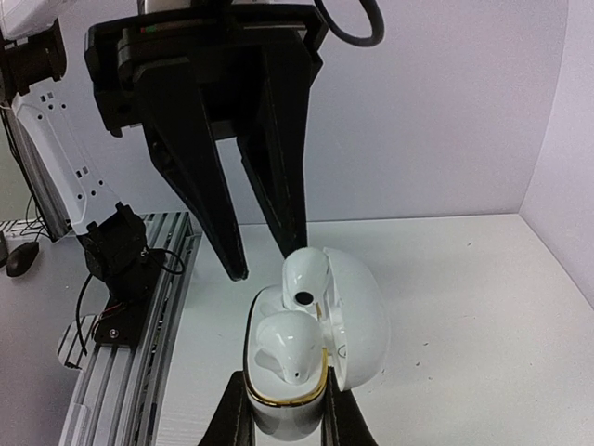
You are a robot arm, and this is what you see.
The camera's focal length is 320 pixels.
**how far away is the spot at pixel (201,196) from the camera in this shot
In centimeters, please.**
Relative to the camera, the spot at pixel (201,196) sits at a depth of 10.2 cm.

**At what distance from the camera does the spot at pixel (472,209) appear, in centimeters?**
The spot at pixel (472,209) is at a depth of 61.8 cm.

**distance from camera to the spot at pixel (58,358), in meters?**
In this image, the depth of the spot at pixel (58,358) is roughly 0.352 m.

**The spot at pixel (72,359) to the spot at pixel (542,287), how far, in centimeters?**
Taking depth into account, the spot at pixel (72,359) and the spot at pixel (542,287) are 76.8 cm apart.

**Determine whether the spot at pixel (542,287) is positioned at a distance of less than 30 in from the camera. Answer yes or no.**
yes

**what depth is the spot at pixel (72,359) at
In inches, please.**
Measured from the camera, the spot at pixel (72,359) is 13.9 in away.

